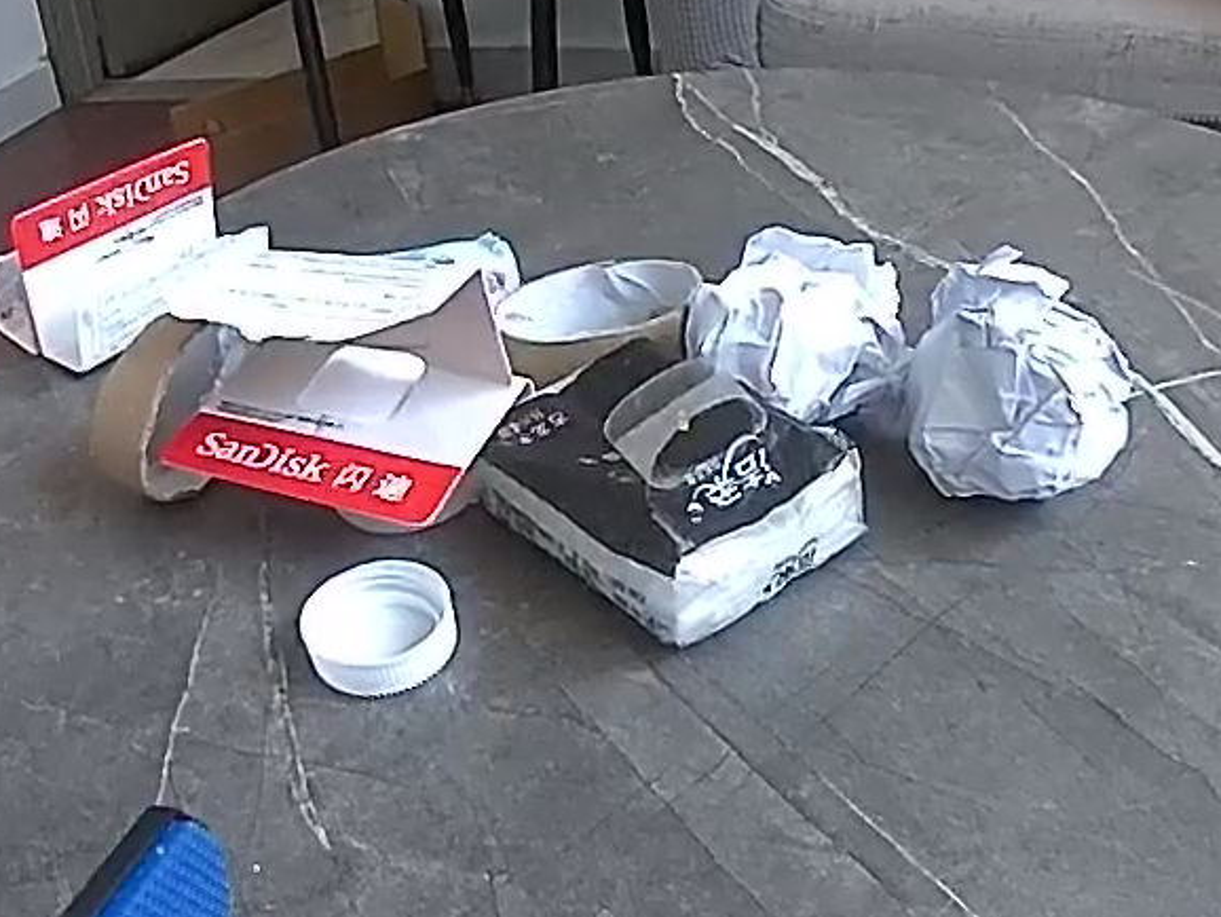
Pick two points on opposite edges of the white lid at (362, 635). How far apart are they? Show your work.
Real span ≈ 3.2 cm
Opposite edges: (306, 654), (453, 605)
Apparent span = √((453 - 306)² + (654 - 605)²) = 155 px
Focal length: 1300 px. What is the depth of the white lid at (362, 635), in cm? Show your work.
Distance = focal length · real span / apparent span = 1300 · 3.2 / 155 = 26.8 cm
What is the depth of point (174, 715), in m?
0.238
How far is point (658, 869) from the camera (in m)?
0.207
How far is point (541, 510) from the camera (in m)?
0.261
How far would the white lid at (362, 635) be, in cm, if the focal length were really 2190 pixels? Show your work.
Distance = focal length · real span / apparent span = 2190 · 3.2 / 155 = 45.2 cm
